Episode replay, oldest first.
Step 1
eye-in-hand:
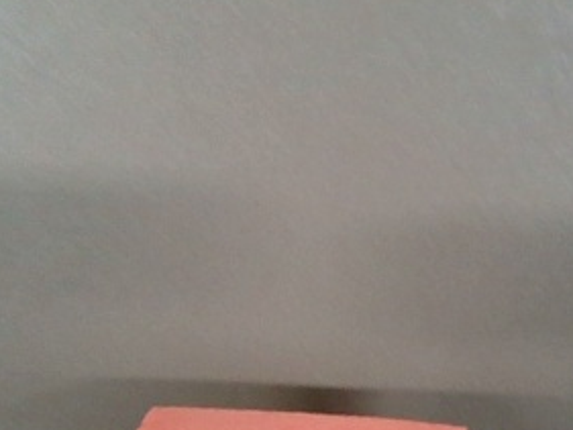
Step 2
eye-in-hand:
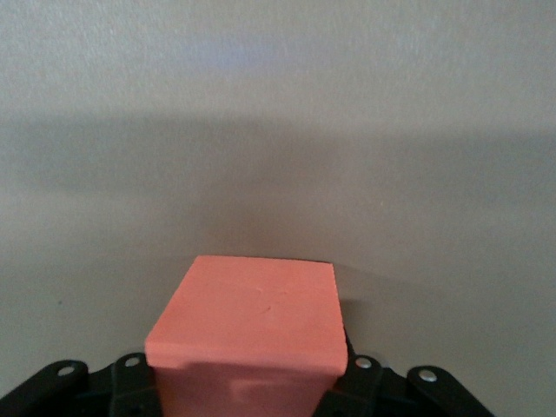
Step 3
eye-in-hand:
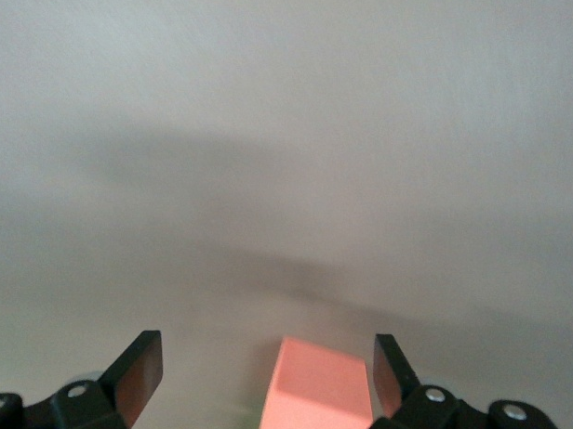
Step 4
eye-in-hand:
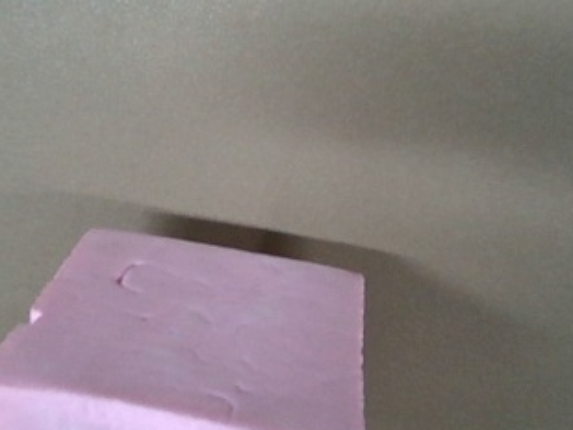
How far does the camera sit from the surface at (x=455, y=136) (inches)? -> 6.9 in.
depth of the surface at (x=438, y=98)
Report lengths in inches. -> 6.8 in.
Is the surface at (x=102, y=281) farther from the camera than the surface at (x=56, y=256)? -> No.
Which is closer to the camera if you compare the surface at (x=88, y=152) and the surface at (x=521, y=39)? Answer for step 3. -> The surface at (x=521, y=39).
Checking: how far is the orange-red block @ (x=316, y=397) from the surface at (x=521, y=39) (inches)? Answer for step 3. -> 9.5 in.
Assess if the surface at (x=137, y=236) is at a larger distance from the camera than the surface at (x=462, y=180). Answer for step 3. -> Yes.
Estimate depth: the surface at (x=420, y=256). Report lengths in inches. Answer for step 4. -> 7.2 in.
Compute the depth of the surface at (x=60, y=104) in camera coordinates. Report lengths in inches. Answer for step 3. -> 9.8 in.
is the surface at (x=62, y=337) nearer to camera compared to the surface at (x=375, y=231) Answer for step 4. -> Yes.
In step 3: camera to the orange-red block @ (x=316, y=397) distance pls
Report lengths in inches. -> 8.5 in.
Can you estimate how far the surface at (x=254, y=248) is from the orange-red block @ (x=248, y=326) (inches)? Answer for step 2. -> 1.9 in.
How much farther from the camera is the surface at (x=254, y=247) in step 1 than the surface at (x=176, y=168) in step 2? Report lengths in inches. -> 1.8 in.
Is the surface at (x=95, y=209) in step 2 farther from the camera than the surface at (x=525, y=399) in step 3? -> No.
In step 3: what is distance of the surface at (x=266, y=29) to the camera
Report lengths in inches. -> 8.6 in.
